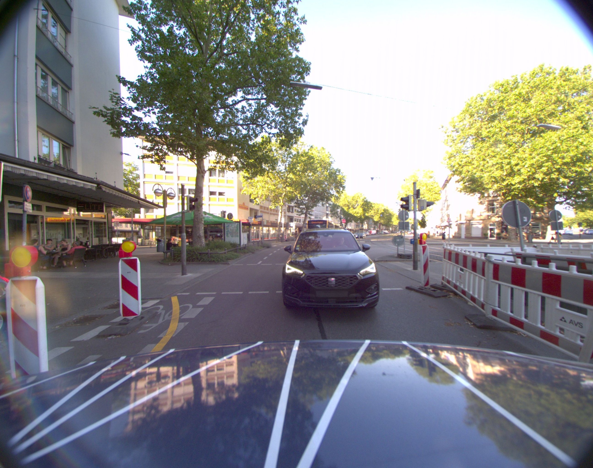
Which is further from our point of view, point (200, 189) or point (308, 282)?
point (200, 189)

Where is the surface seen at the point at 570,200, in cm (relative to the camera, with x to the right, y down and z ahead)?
(4072, -533, 3109)

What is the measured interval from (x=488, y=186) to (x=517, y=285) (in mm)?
31119

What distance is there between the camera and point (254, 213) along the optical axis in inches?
1544

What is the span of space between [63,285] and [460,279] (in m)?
11.4

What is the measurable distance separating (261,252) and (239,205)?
18.3 m

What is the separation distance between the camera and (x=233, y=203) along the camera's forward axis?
3212cm

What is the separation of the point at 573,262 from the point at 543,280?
337cm

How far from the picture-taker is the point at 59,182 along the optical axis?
23.8ft

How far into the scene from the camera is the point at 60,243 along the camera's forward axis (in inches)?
375

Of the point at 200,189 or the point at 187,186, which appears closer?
the point at 200,189

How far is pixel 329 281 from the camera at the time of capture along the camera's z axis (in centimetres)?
336

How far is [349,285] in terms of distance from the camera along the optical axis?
332 cm

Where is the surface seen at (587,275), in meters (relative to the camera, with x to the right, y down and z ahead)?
(4.18, 0.57, 3.00)

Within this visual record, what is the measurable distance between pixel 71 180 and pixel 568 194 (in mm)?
47750

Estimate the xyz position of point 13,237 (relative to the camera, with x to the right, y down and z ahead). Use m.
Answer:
(-11.78, 0.06, 8.63)

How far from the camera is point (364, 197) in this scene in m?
76.5

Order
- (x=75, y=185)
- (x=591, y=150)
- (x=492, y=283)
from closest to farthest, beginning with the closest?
(x=492, y=283) < (x=75, y=185) < (x=591, y=150)

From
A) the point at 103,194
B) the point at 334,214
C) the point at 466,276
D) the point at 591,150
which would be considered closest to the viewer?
the point at 466,276

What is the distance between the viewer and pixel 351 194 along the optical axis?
74054 mm

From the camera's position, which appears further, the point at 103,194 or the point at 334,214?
the point at 334,214

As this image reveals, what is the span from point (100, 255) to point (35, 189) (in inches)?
182

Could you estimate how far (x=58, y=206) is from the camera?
10724 mm
